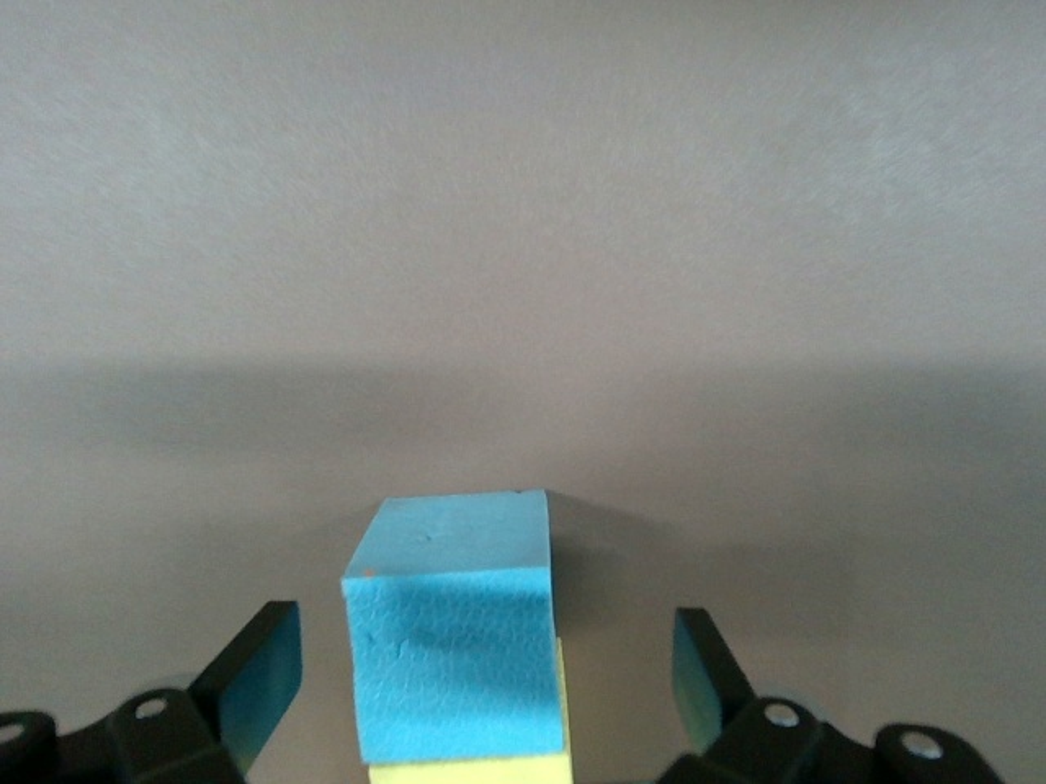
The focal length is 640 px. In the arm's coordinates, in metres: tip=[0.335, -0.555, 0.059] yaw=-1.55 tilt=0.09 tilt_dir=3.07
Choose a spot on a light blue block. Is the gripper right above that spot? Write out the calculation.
Light blue block: pixel (456, 637)
Going straight down, the gripper lands at: (490, 618)
Offset right in the picture: about -0.010 m
Offset up in the picture: about -0.006 m
Picture right, in the arm's axes = (cos(yaw), sin(yaw)) = (cos(-1.55), sin(-1.55)) = (0.021, -1.000)
Picture up, in the arm's axes = (-sin(yaw), cos(yaw)) = (1.000, 0.021)
Move = offset right * picture right + offset up * picture up = -0.010 * (0.021, -1.000) + (-0.006) * (1.000, 0.021) = (-0.006, 0.010) m
New position = tip + move = (0.335, -0.555) + (-0.006, 0.010) = (0.329, -0.545) m
Length of the move = sqrt((-0.006)^2 + 0.010^2) = 0.012 m
Lined up (within 0.02 m)? 0.012 < 0.02, so yes
